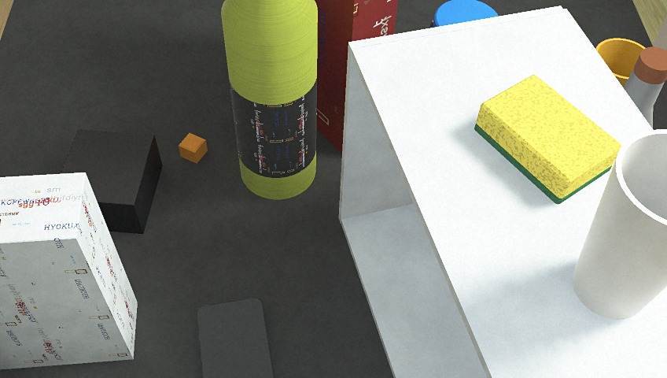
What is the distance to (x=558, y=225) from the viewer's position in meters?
0.499

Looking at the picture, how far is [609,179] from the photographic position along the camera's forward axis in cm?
39.4

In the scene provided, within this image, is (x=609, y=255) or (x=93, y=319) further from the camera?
(x=93, y=319)

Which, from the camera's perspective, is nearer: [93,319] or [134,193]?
[93,319]

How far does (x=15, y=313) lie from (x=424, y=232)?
41.3cm

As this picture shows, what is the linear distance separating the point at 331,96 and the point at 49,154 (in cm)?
33.9

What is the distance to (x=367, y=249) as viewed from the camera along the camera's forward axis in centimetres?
77.7

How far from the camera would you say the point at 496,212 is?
50.5 centimetres

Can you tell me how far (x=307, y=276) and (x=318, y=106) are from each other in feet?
0.680

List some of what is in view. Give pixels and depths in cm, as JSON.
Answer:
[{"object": "cube", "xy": [193, 148], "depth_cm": 83.5}, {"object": "cup", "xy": [628, 233], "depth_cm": 38.6}]

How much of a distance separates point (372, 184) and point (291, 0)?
22.1 centimetres

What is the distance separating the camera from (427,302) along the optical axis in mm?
741

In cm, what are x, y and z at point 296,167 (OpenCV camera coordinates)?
(-4.0, -2.3, 78.7)

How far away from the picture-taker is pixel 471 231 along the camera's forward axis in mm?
495

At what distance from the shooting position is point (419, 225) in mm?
797

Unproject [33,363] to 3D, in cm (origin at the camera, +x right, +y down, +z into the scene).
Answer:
(-28.5, 16.5, 69.0)

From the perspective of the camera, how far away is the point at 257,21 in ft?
2.065

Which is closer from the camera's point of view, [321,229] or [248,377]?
[248,377]
